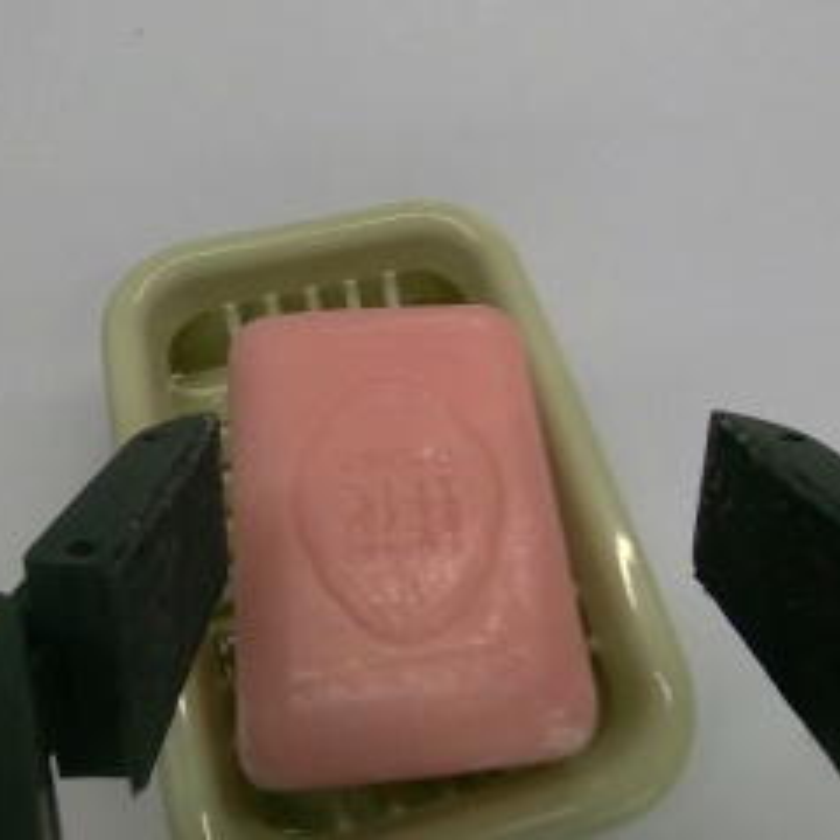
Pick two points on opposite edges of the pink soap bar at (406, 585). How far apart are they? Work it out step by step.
Actual size ~ 7.5 cm
Edges: (386, 311), (421, 775)
Size in pixels = sqrt((421 - 386)**2 + (775 - 311)**2) = 465 px
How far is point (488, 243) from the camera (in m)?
0.159
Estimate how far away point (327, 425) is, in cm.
12.5
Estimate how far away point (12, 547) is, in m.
0.160
